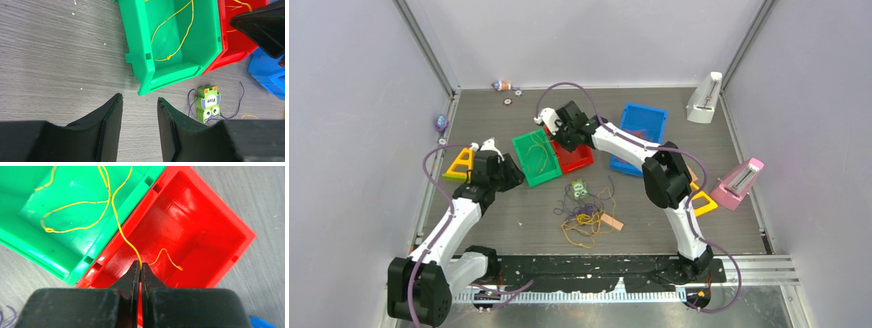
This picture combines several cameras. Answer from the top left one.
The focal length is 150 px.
L/R offset from the jaws to the green bin near [141, 60] ... right: 0.2 centimetres
measured fingertip distance to the green owl block near [209, 102] ... 19.9 centimetres
forward distance from the jaw tips along the gripper's axis to the green bin near [141, 60] ... 4.7 centimetres
